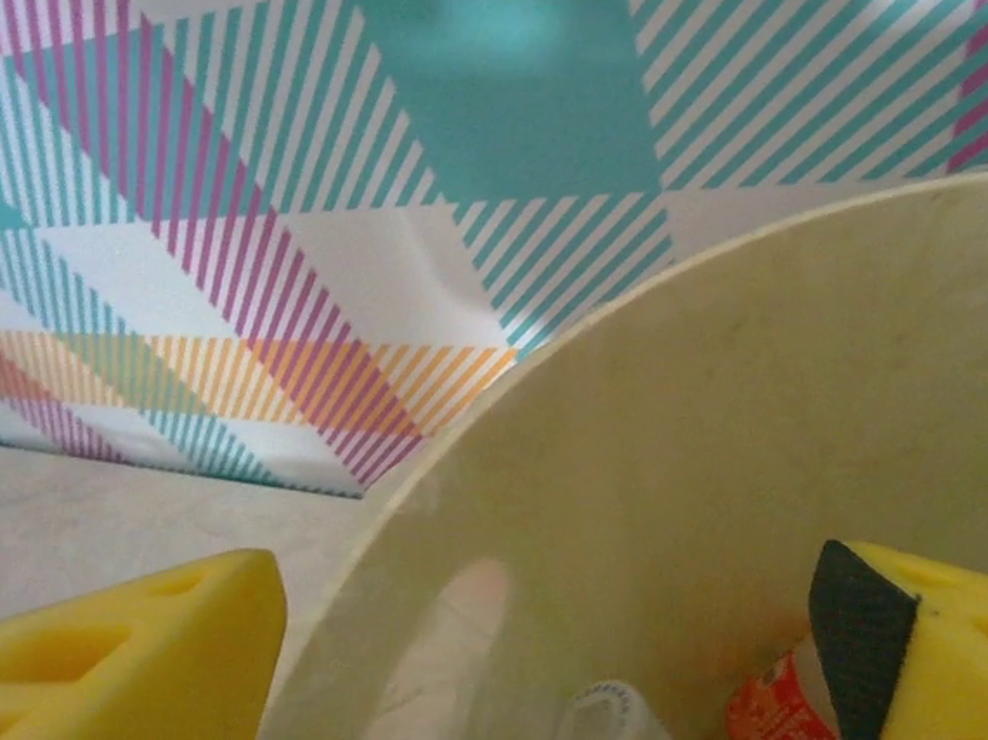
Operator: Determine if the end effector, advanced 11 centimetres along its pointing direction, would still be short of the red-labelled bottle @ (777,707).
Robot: no
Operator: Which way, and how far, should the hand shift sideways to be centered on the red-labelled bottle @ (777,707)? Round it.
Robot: right 8 centimetres
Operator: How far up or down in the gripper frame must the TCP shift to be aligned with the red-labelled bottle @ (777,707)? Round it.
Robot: down 14 centimetres
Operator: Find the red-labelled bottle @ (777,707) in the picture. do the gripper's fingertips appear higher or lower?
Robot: higher
